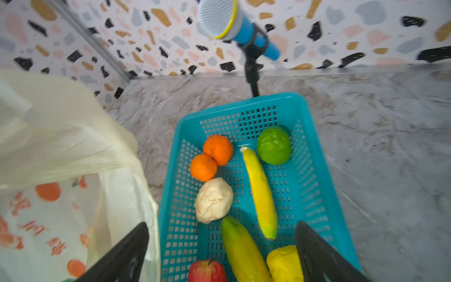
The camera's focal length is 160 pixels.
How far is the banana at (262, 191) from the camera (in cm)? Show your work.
Real size ≈ 3.5 cm
Edges: (252, 194), (270, 189)
Apparent size = sqrt((270 - 252)^2 + (194 - 189)^2) = 19 px
Distance = focal length * real size / apparent size = 160 * 3.5 / 19 = 29.5 cm
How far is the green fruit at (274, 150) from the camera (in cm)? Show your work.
Real size ≈ 7.0 cm
Edges: (269, 127), (277, 164)
Apparent size = sqrt((277 - 269)^2 + (164 - 127)^2) = 38 px
Distance = focal length * real size / apparent size = 160 * 7.0 / 38 = 29.5 cm
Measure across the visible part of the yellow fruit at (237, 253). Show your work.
Real size ≈ 4.9 cm
Edges: (227, 258), (256, 246)
Apparent size = sqrt((256 - 227)^2 + (258 - 246)^2) = 31 px
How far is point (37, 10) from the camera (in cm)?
50.5
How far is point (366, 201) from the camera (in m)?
0.27
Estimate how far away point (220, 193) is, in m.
0.29
